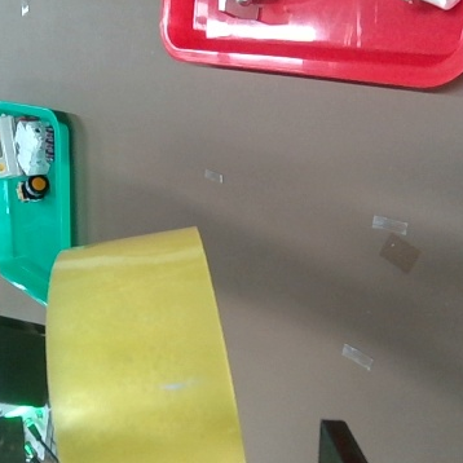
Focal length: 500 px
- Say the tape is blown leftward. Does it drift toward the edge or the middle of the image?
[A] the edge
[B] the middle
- A
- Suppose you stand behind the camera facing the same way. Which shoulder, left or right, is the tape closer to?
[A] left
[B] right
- A
